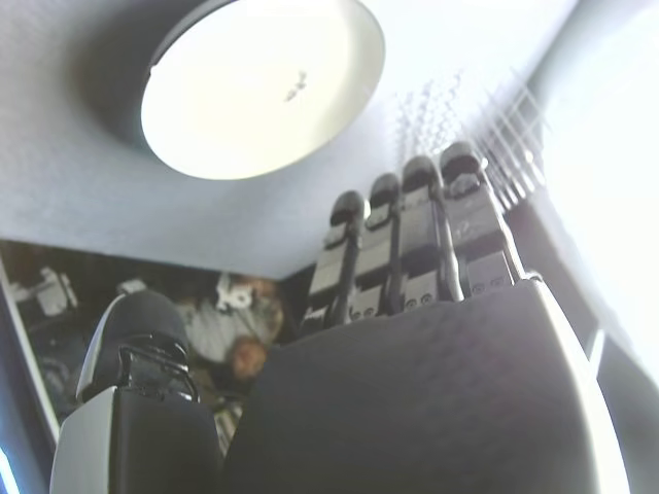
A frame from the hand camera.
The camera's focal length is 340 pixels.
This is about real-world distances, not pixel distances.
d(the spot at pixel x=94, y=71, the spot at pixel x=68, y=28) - 0.03m
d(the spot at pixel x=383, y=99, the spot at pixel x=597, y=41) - 0.28m
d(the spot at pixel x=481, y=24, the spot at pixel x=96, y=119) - 0.34m
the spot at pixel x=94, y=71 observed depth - 0.19m
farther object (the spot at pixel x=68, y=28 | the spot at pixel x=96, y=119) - the spot at pixel x=96, y=119
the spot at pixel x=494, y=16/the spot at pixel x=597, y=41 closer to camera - the spot at pixel x=494, y=16
